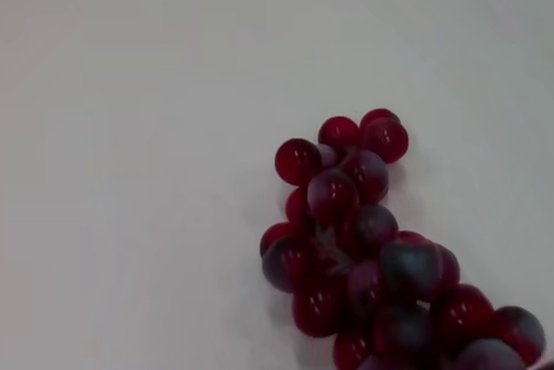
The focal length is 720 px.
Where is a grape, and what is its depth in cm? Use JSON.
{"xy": [297, 157], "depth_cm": 28.0}
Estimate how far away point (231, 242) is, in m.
0.29
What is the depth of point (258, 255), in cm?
28.3
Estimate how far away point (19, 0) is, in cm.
42.6
